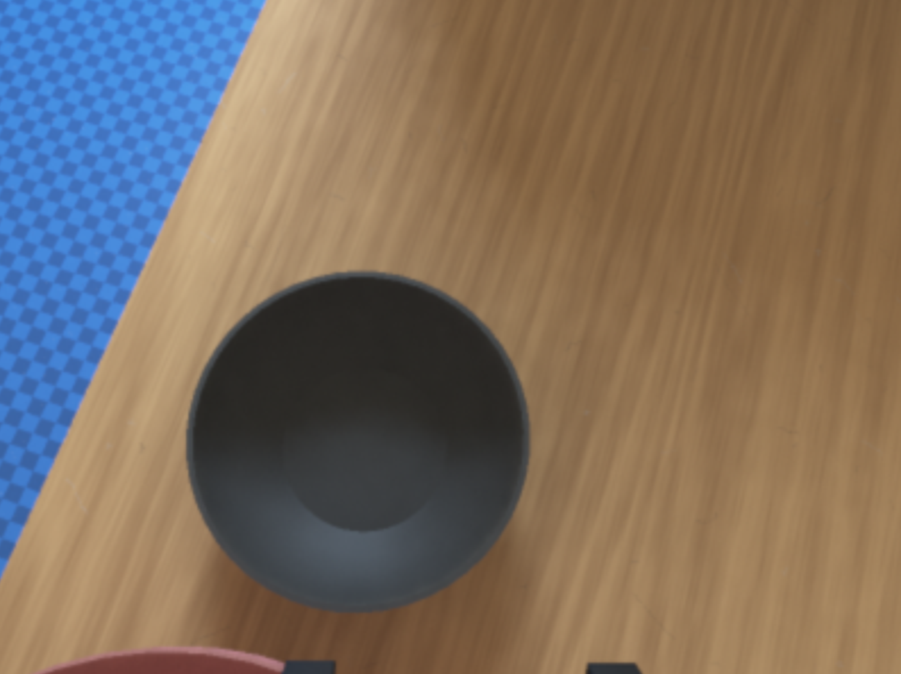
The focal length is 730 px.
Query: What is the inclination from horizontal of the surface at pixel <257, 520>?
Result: 49 deg
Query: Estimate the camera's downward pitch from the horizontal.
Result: 73 deg
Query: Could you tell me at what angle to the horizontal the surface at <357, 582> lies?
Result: 55 deg
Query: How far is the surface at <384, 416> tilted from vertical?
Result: 90 deg
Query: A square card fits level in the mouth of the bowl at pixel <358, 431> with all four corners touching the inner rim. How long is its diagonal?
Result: 0.14m
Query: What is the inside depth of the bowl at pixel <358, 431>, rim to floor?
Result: 0.05m
